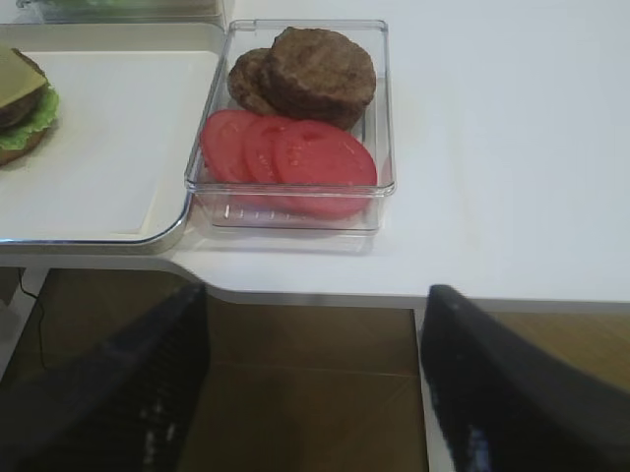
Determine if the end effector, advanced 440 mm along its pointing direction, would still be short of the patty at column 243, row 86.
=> no
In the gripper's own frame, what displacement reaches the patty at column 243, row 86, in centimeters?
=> left: 5.5 cm / up: 2.8 cm / forward: 28.2 cm
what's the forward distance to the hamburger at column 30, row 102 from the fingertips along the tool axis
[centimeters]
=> 28.0 cm
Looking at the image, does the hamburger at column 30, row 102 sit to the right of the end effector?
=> no
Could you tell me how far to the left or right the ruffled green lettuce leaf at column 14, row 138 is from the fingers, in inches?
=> left: 9.0 in
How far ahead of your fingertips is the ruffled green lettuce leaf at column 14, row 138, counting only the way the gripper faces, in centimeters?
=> 26.3 cm
